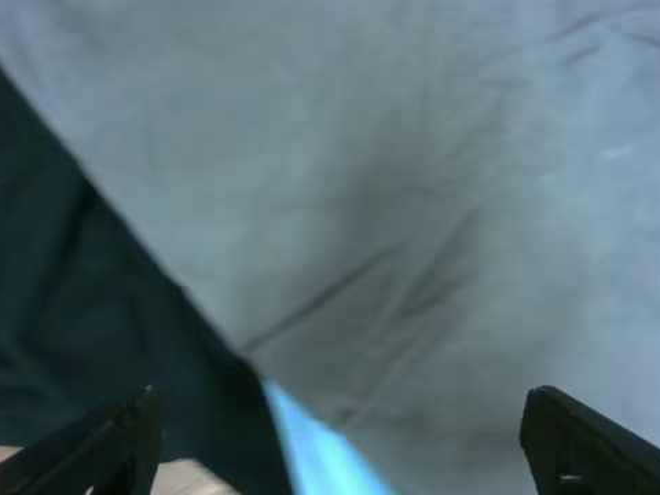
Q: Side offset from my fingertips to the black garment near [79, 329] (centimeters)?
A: Estimate: 11.6 cm to the left.
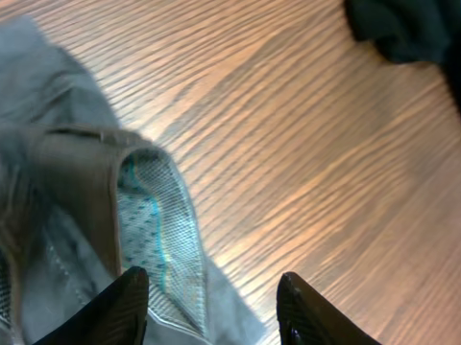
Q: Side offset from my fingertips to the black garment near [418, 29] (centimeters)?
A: Estimate: 18.9 cm to the right.
